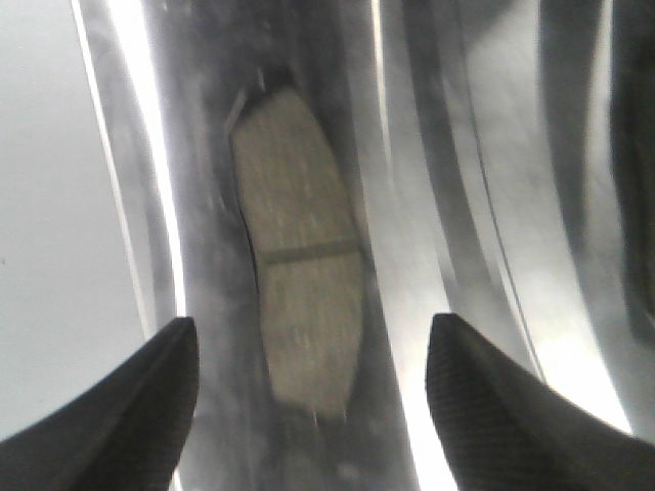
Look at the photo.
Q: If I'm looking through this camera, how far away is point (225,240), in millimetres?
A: around 164 mm
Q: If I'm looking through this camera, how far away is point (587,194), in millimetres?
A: around 176 mm
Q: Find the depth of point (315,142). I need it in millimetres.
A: around 164 mm
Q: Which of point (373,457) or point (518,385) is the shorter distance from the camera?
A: point (518,385)
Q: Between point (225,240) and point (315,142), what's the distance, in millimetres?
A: around 44 mm
